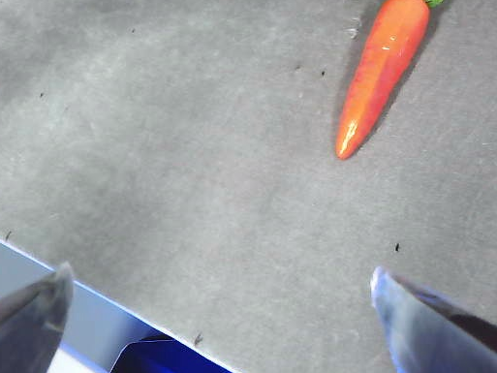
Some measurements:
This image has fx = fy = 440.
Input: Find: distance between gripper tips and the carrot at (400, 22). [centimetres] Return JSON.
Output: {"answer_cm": 29.2}
